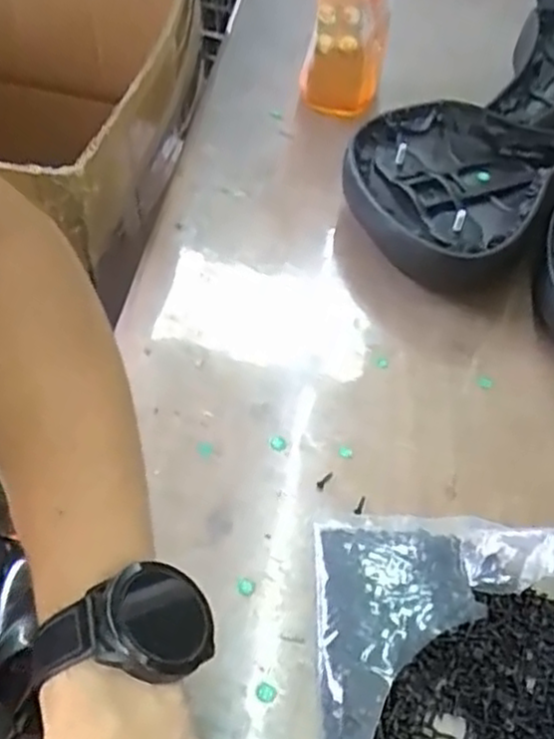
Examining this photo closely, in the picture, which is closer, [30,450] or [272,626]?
[30,450]

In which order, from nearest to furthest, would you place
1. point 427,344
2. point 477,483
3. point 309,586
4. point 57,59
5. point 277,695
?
1. point 277,695
2. point 309,586
3. point 477,483
4. point 427,344
5. point 57,59

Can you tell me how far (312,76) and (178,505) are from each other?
434 mm

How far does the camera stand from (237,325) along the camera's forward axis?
560 millimetres

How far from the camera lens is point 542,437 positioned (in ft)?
1.701

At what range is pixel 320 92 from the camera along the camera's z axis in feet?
2.319

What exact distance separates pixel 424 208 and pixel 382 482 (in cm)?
23.1

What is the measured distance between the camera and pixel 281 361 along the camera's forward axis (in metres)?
0.542

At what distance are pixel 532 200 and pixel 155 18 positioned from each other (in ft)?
1.736

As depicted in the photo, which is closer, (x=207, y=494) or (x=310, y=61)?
(x=207, y=494)

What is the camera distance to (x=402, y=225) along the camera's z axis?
0.569m

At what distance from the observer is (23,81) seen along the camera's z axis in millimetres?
991

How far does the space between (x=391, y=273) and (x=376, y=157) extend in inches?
3.95

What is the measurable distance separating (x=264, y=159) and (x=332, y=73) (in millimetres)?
102

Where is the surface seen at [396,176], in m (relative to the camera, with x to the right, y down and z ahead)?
(0.097, -0.156, 0.606)

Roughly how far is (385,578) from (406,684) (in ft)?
0.196

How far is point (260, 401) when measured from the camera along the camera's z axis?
0.518 meters

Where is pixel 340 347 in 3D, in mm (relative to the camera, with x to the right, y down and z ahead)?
(48, -16, 550)

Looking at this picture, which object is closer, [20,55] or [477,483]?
[477,483]

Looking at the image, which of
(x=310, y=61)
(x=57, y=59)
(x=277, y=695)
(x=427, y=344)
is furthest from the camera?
(x=57, y=59)

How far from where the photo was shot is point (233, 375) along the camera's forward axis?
0.531 m

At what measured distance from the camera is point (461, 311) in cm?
57.8

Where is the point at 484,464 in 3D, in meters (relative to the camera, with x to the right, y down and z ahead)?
(0.143, 0.066, 0.498)
